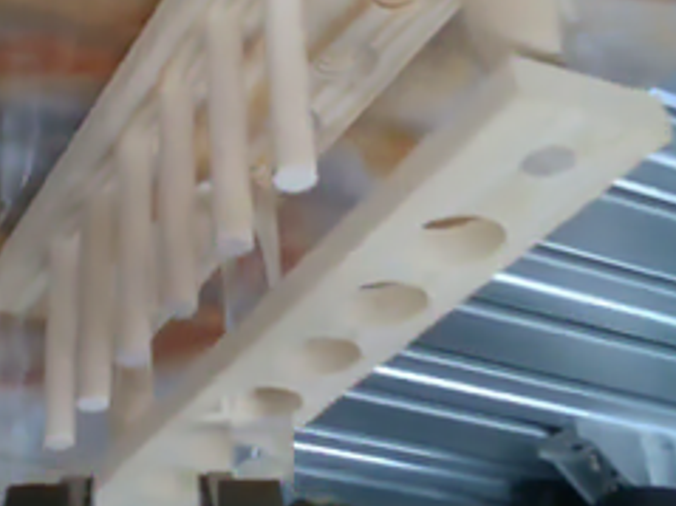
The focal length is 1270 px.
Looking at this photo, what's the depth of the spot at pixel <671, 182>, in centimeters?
42.1 cm.
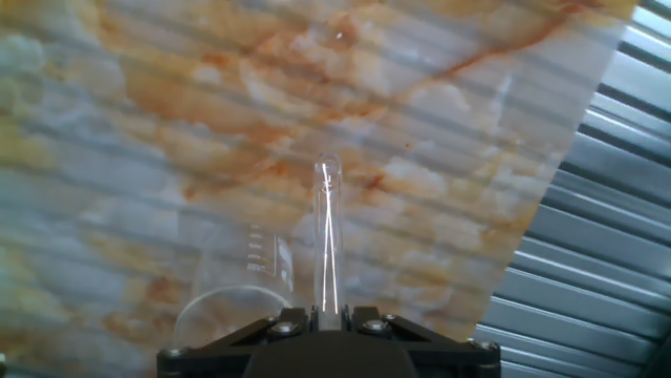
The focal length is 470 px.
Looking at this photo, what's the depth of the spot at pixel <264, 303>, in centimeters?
35.5 cm.
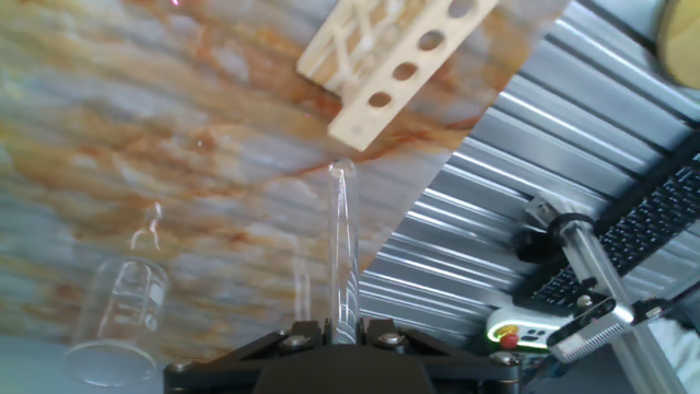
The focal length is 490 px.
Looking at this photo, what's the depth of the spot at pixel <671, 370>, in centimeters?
45.2 cm.
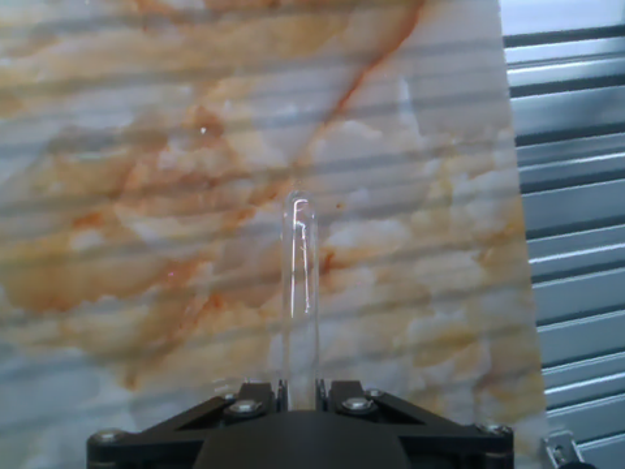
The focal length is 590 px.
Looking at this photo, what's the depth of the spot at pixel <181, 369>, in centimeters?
45.6 cm.
